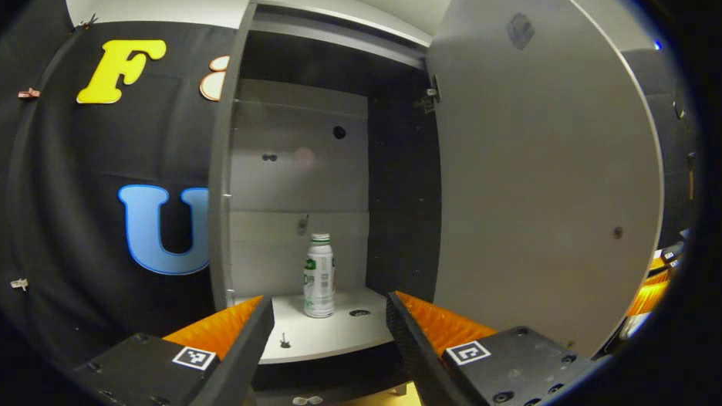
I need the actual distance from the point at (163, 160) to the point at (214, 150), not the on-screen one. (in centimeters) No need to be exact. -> 51 cm
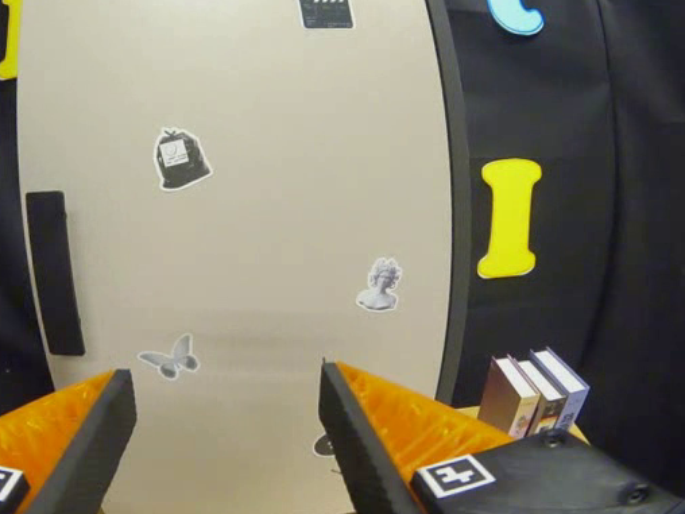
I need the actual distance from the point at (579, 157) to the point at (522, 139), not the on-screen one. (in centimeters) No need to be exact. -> 15 cm
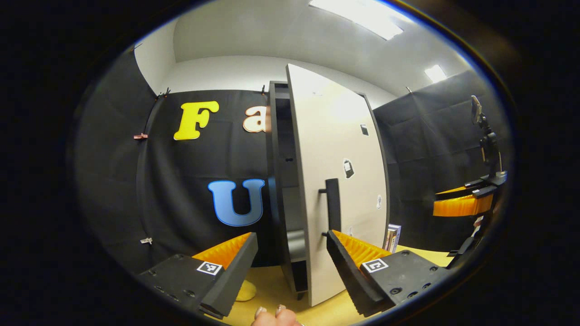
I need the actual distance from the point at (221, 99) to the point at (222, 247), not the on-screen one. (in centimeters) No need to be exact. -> 108 cm
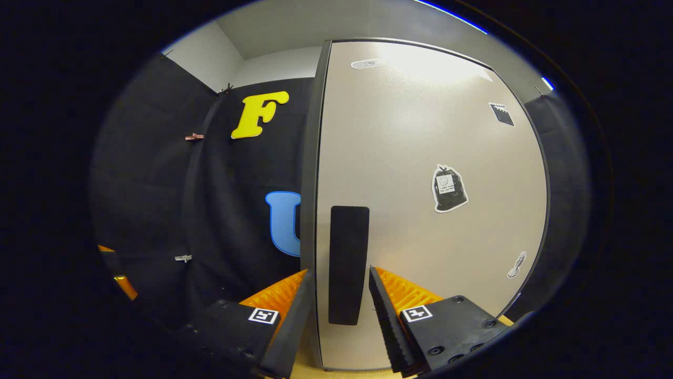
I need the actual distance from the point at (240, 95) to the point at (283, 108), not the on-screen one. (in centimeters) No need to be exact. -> 36 cm
